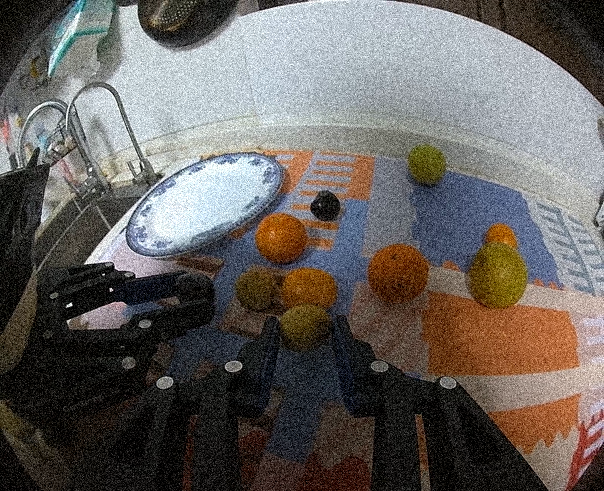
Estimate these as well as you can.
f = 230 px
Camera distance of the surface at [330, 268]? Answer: 18.0cm
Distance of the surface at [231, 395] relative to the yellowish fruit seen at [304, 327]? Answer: 5.3cm
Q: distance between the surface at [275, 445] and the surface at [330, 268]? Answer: 13.2cm
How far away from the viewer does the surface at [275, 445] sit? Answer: 10.0cm
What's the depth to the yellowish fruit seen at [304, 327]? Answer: 11.0cm
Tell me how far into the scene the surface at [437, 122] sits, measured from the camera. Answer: 25.4cm
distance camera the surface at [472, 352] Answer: 11.9cm
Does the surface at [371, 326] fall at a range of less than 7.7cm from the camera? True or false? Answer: False
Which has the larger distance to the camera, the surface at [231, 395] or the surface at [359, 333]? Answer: The surface at [359, 333]
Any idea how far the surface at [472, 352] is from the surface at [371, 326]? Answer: 7.6cm
